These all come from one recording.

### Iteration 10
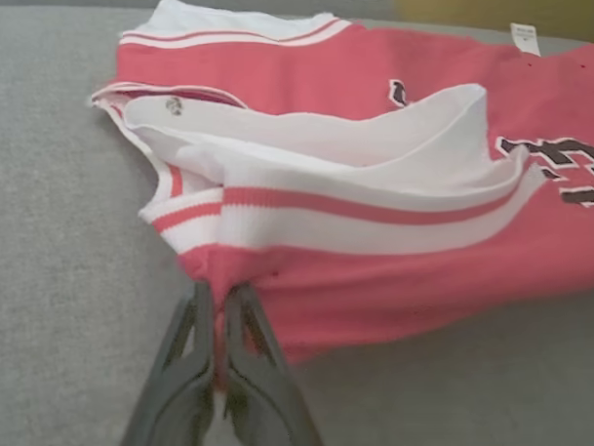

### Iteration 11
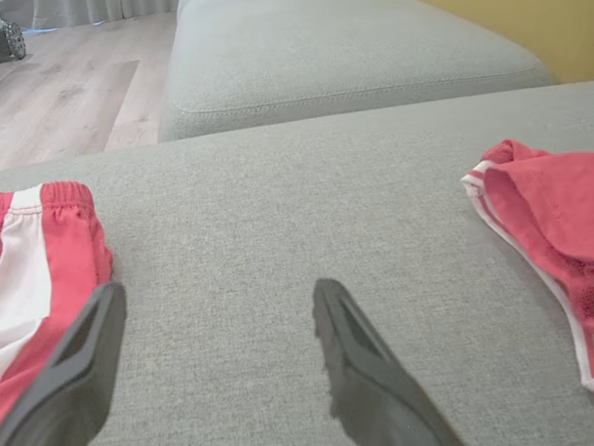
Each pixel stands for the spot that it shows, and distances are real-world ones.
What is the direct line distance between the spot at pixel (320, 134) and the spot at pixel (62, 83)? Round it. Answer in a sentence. A string stretched from the spot at pixel (320, 134) to the spot at pixel (62, 83) would measure 205 centimetres.
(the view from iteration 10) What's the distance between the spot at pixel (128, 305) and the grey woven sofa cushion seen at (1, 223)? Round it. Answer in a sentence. The distance from the spot at pixel (128, 305) to the grey woven sofa cushion seen at (1, 223) is 6 centimetres.
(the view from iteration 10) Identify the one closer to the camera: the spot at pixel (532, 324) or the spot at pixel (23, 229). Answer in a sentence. In the depth comparison of the spot at pixel (532, 324) and the spot at pixel (23, 229), the closer one is the spot at pixel (23, 229).
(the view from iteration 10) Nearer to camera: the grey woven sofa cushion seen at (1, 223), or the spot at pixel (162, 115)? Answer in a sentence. Looking at the grey woven sofa cushion seen at (1, 223) and the spot at pixel (162, 115), what sits nearer the lens is the grey woven sofa cushion seen at (1, 223).
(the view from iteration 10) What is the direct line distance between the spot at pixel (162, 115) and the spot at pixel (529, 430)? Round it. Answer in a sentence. Going straight from the spot at pixel (162, 115) to the spot at pixel (529, 430) covers 19 centimetres.
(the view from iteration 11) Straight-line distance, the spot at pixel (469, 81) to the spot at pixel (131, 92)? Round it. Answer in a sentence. The distance of the spot at pixel (469, 81) from the spot at pixel (131, 92) is about 154 centimetres.
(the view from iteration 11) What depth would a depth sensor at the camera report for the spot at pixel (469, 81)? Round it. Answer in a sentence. The spot at pixel (469, 81) sits 71 centimetres from the camera.
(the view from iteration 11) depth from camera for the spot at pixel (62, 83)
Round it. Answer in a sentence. The spot at pixel (62, 83) is at a depth of 207 centimetres.
